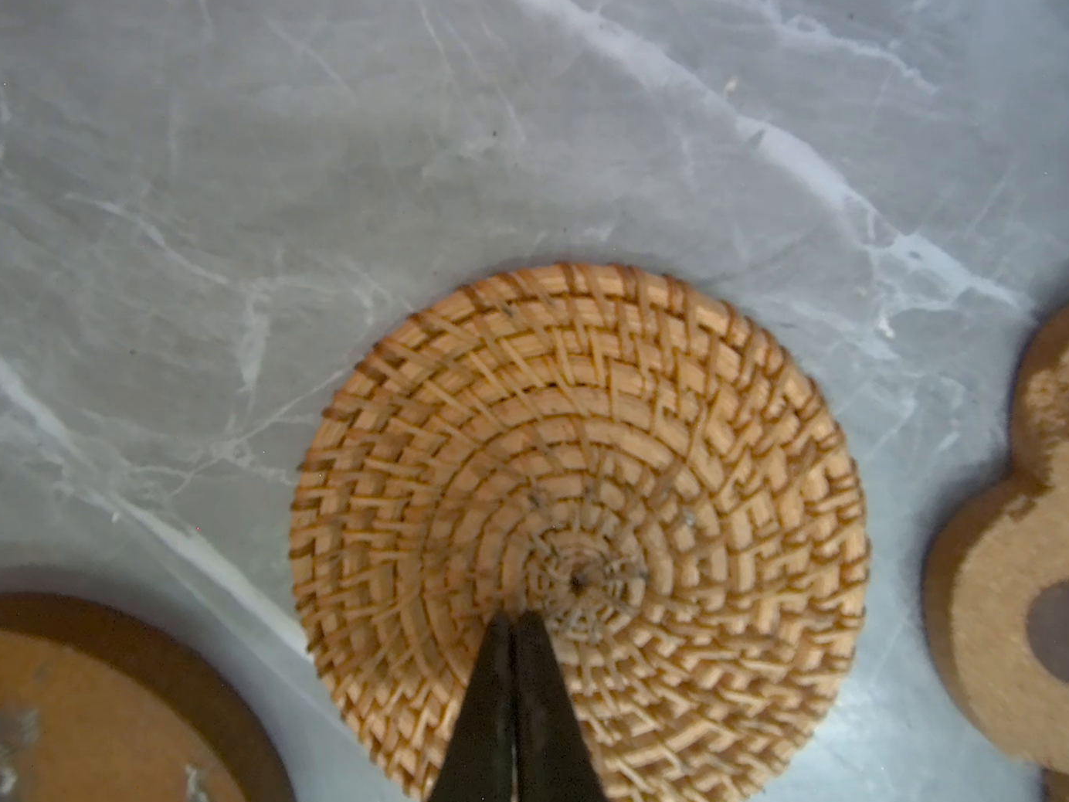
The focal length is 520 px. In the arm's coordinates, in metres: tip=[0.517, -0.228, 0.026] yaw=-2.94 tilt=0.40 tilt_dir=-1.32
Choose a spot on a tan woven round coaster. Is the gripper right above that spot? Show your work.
Tan woven round coaster: pixel (578, 450)
Going straight down, the gripper lands at: (513, 622)
Gap right in the picture ~ 0.012 m
Gap up in the picture ~ 0.033 m
Picture right, in the arm's axes = (cos(yaw), sin(yaw)) = (cos(-2.94), sin(-2.94)) = (-0.980, -0.200)
Picture up, in the arm's axes = (-sin(yaw), cos(yaw)) = (0.200, -0.980)
Move = gap right * picture right + gap up * picture up = 0.012 * (-0.980, -0.200) + 0.033 * (0.200, -0.980) = (-0.005, -0.035) m
New position = tip + move = (0.517, -0.228) + (-0.005, -0.035) = (0.512, -0.263) m
Distance to move = sqrt((-0.005)**2 + (-0.035)**2) = 0.035 m
Lined up (within 0.02 m)? 0.035 >= 0.02, so no
